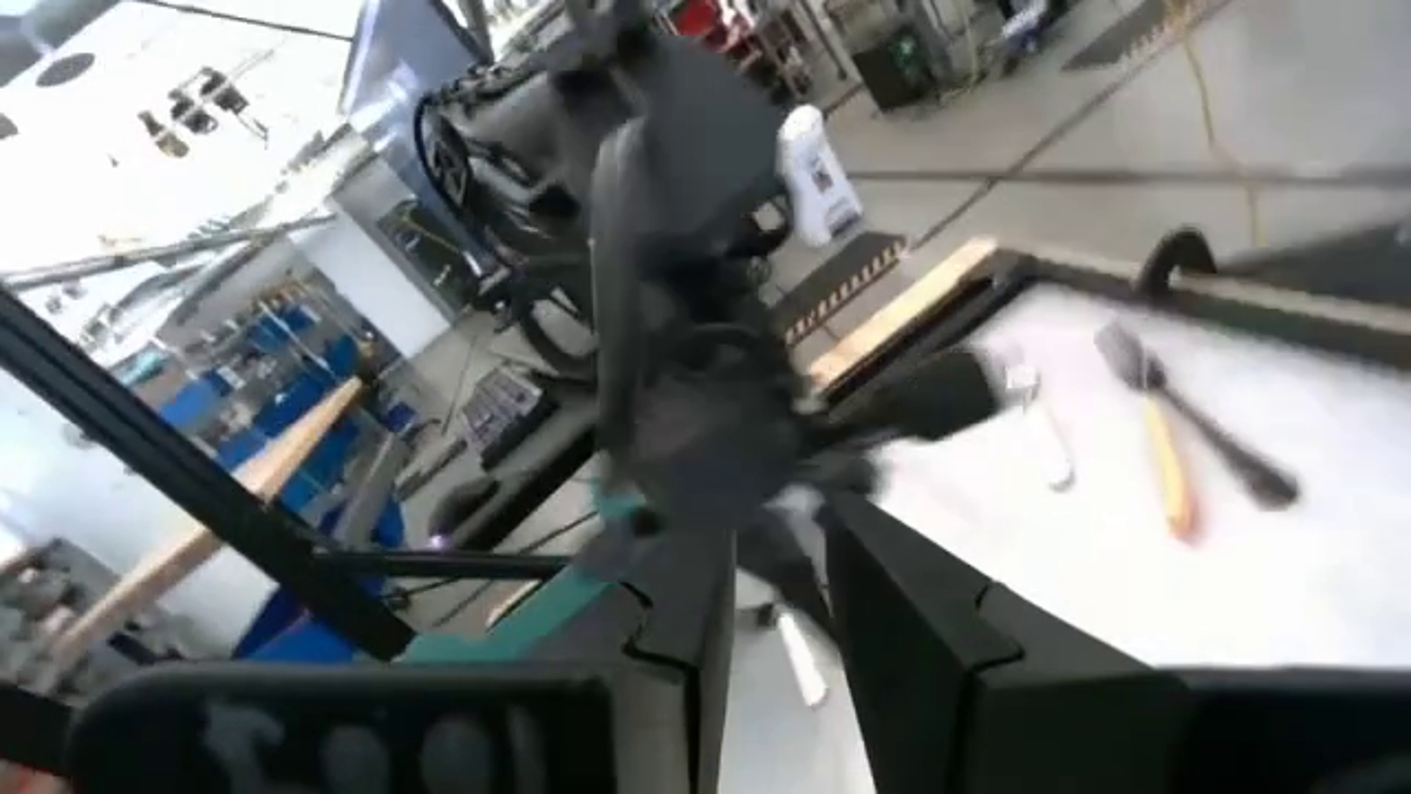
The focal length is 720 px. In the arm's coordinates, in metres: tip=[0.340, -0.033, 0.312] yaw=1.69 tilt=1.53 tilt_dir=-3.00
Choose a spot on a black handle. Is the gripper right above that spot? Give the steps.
Black handle: at (1271, 486)
Where the gripper would land: below the image
Error right in the image ≈ 0.170 m
Error up in the image ≈ 0.263 m
Image right, in the arm's axes = (cos(yaw), sin(yaw)) = (cos(1.69), sin(1.69)) = (-0.119, 0.993)
Image up, in the arm's axes = (-sin(yaw), cos(yaw)) = (-0.993, -0.119)
Move = error right × image right + error up × image up = 0.170 × (-0.119, 0.993) + 0.263 × (-0.993, -0.119) = (-0.281, 0.138) m
Target = tip + move = (0.340, -0.033) + (-0.281, 0.138) = (0.059, 0.105) m
Distance to move = √((-0.281)² + 0.138²) = 0.313 m
Lined up (within 0.02 m)? 0.313 ≥ 0.02, so no
